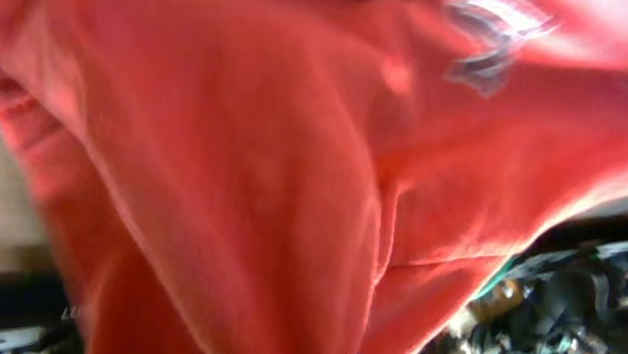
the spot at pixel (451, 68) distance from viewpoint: 0.180 m
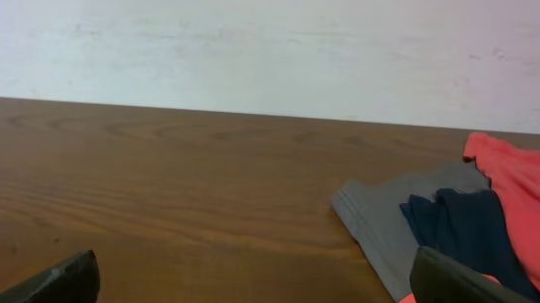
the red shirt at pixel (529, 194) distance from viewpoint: 0.394 m
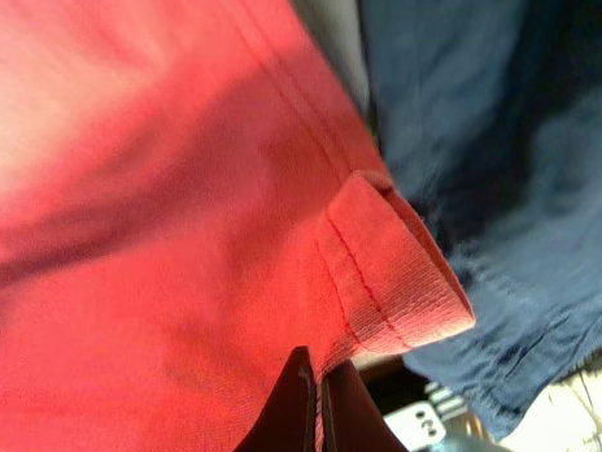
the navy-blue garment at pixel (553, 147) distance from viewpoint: 0.134 m
